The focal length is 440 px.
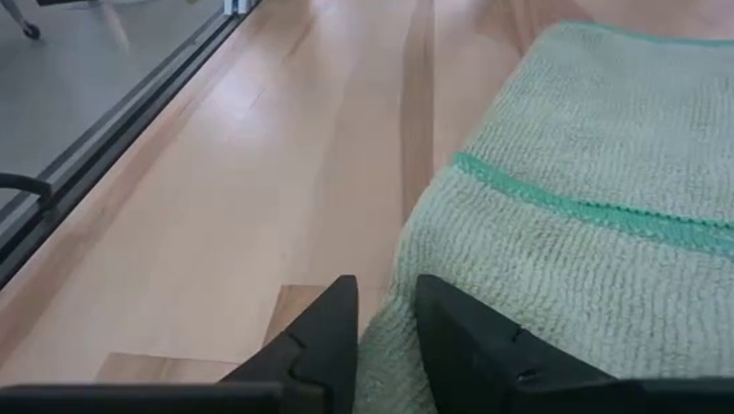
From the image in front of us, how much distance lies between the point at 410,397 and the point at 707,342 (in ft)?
0.207

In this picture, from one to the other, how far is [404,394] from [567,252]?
5.7 centimetres

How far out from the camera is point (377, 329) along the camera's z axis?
0.324 ft

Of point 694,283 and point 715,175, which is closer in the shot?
point 694,283

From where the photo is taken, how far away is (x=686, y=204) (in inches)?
4.81

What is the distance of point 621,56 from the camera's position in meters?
0.184

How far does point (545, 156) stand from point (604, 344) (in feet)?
0.212

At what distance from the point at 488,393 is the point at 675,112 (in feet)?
0.448

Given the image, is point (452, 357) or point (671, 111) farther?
point (671, 111)

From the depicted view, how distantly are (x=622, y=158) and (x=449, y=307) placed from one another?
0.289 ft

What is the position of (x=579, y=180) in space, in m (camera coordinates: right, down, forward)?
(0.062, -0.008, 0.131)

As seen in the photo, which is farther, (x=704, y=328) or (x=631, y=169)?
(x=631, y=169)

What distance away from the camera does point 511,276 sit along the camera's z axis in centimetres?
11.0

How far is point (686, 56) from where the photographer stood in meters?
0.180

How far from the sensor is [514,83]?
6.88 inches

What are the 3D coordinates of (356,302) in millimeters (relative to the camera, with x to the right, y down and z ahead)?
(-2, 20, 94)

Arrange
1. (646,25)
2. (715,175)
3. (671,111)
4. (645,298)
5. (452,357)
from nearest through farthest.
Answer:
1. (452,357)
2. (645,298)
3. (715,175)
4. (671,111)
5. (646,25)

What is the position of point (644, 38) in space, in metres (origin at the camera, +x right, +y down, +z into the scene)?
(0.118, -0.072, 0.193)

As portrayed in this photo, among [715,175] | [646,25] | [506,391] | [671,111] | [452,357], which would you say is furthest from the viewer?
[646,25]

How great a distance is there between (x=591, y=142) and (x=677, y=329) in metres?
0.068

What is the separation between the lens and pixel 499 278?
0.110 m

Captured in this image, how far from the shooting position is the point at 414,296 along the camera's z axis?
0.367 ft

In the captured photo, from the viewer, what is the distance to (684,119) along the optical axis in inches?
5.94
